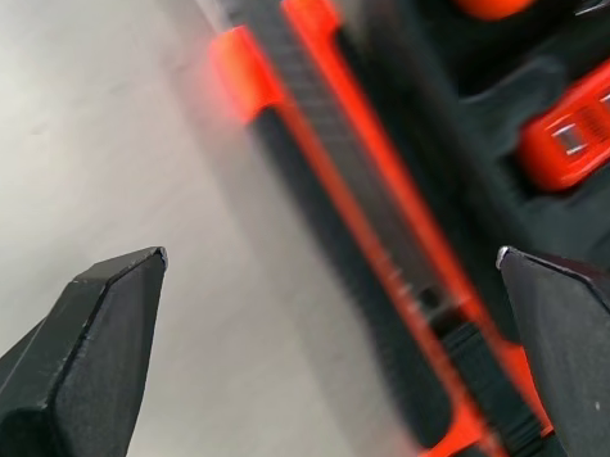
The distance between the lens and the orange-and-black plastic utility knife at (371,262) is 0.126 m.
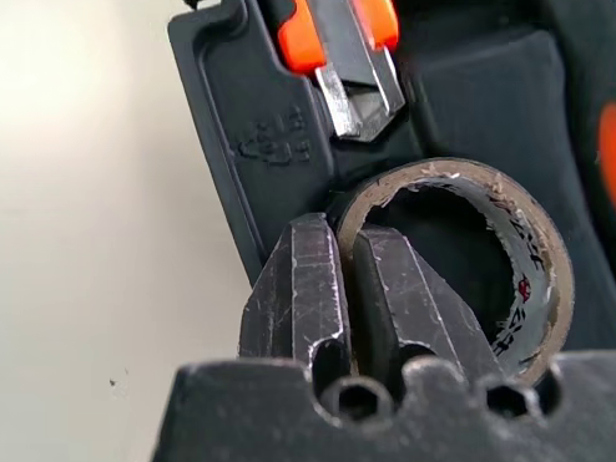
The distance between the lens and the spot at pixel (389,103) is 0.110 m.
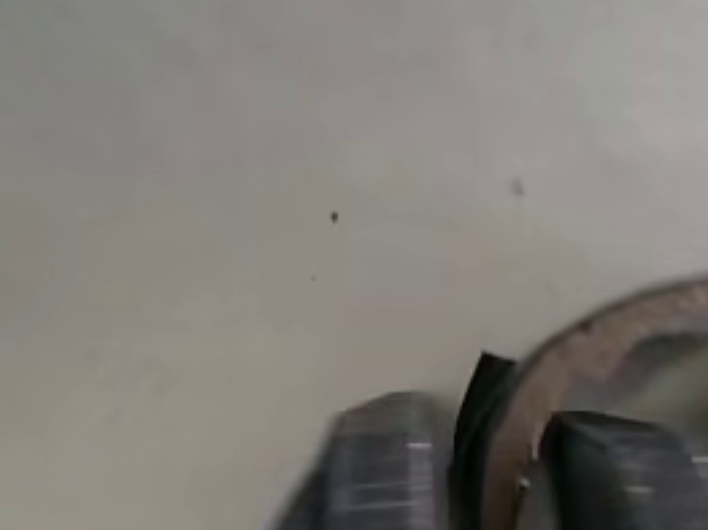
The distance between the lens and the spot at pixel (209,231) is 0.118 m.
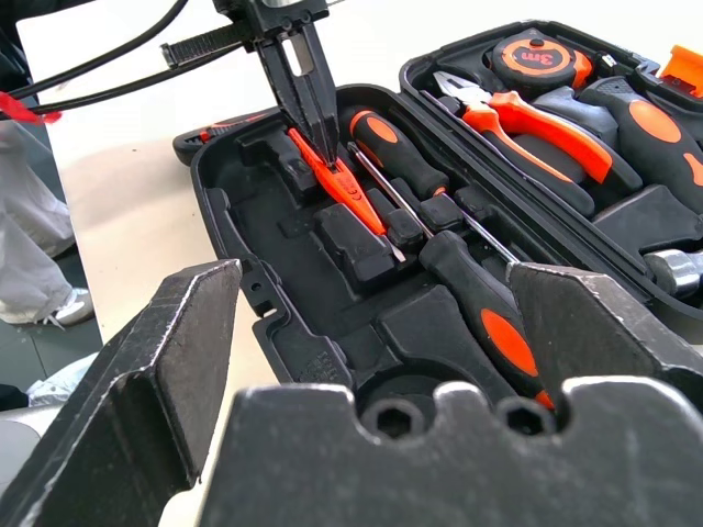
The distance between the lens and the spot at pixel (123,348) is 0.062 m.
